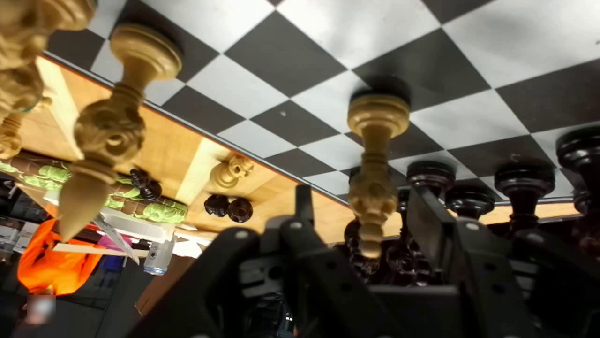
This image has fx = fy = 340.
Q: Please report the distance between the lens and the single chessboard seen at (x=281, y=56). (in inches) Roughly is fine. Leave out the unit.
A: 6
Q: Please report the distance between the lens and pixel (x=363, y=65). (in inches) Roughly is fine. Leave out the unit.
A: 5
Q: Please report the distance between the lens and pixel (x=290, y=51). (in inches) Roughly is fine. Leave out the unit.
A: 6
